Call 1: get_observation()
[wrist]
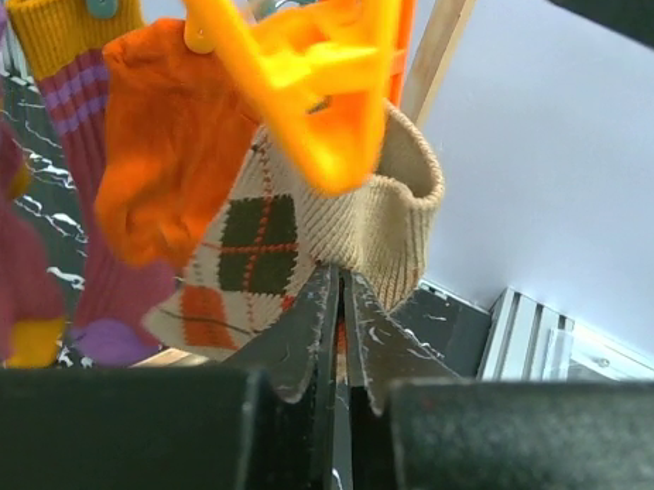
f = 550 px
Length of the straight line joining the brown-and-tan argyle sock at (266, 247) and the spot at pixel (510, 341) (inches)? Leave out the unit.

20.4

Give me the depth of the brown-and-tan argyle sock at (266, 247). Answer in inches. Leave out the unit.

6.3

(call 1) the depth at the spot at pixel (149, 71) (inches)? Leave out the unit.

10.6

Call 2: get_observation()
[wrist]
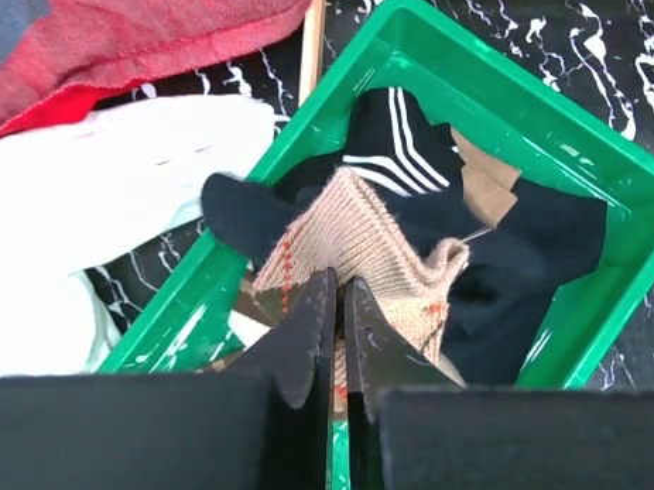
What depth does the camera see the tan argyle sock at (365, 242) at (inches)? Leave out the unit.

5.7

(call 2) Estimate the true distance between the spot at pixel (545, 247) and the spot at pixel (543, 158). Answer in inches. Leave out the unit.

2.7

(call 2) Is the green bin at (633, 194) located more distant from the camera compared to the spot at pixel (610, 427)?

yes

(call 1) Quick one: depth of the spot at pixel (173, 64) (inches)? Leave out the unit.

10.5

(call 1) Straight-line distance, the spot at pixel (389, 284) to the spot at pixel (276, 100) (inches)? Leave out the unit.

3.0

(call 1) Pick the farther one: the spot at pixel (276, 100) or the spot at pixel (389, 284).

spot at pixel (389, 284)

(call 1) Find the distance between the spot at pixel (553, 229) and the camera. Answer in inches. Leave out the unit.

23.5

